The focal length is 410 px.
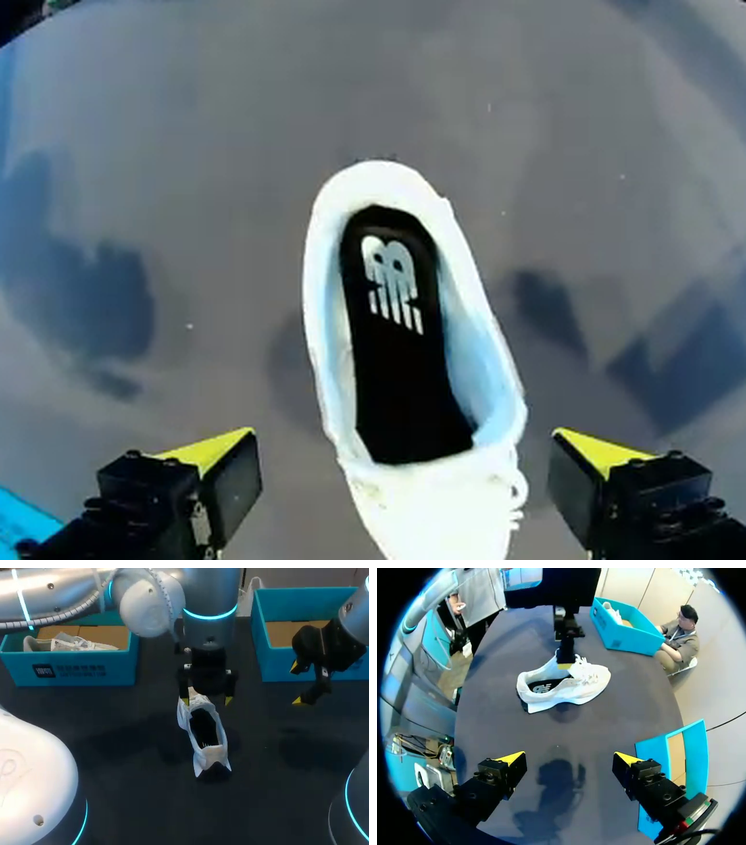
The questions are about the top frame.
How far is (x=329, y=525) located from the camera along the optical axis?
0.276 m

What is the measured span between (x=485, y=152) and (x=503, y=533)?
0.259 metres

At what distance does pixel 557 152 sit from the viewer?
0.272 meters

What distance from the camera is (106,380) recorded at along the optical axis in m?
0.301

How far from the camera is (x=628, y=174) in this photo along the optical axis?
0.266 meters

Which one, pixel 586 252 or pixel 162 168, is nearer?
pixel 586 252

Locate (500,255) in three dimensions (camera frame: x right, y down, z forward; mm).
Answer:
(89, -18, 273)

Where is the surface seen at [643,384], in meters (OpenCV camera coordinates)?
(0.207, 0.081, 0.257)

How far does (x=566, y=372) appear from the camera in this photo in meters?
0.264

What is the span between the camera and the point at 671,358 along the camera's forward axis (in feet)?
0.837

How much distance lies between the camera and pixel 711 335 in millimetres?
251

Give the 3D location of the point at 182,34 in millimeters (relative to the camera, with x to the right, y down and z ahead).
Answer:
(-190, -236, 310)

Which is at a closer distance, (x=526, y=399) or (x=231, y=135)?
(x=526, y=399)

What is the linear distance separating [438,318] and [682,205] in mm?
231

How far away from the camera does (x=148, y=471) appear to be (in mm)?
74

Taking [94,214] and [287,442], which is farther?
[94,214]

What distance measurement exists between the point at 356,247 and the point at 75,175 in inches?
12.10

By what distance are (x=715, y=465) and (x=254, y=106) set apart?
51.3 centimetres

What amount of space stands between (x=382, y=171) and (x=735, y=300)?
32.8 centimetres

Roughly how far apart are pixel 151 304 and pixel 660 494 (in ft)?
1.115

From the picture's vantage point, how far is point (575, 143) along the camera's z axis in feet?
0.890
